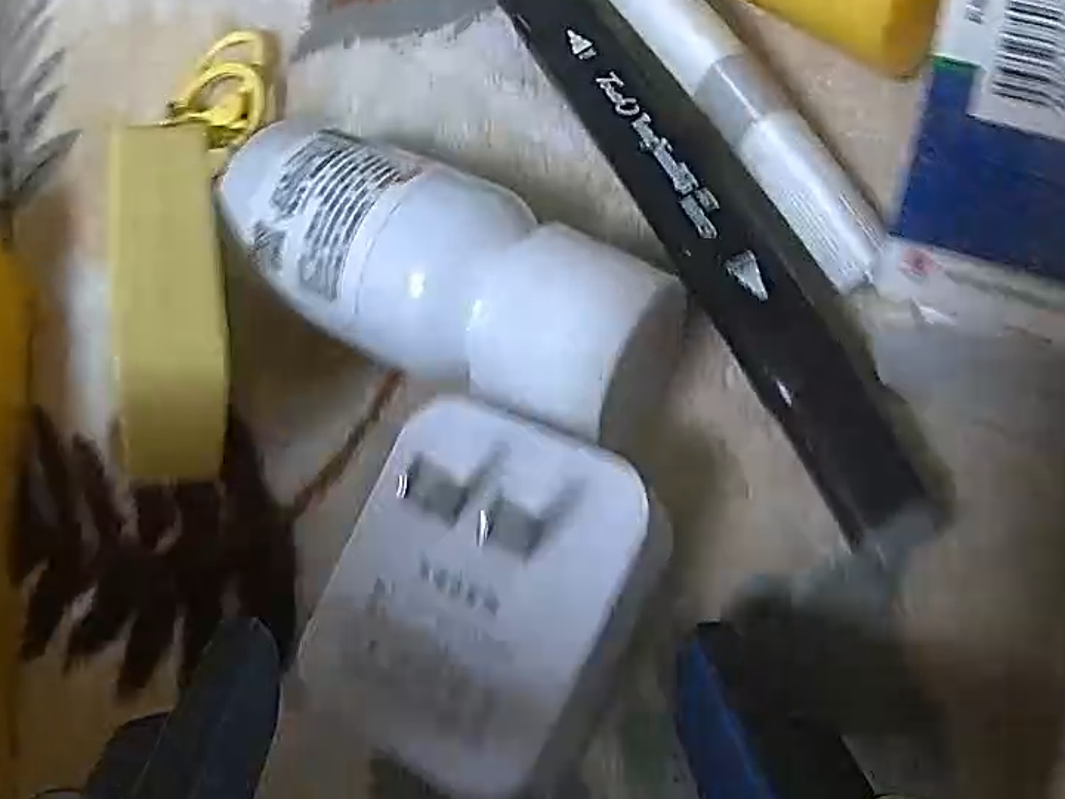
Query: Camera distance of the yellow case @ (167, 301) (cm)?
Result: Roughly 14 cm
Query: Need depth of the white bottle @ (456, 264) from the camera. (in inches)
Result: Roughly 5 in
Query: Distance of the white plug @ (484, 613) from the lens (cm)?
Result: Roughly 12 cm
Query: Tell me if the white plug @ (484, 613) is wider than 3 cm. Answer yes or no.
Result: Yes
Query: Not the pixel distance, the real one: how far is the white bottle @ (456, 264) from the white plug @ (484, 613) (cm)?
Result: Roughly 5 cm
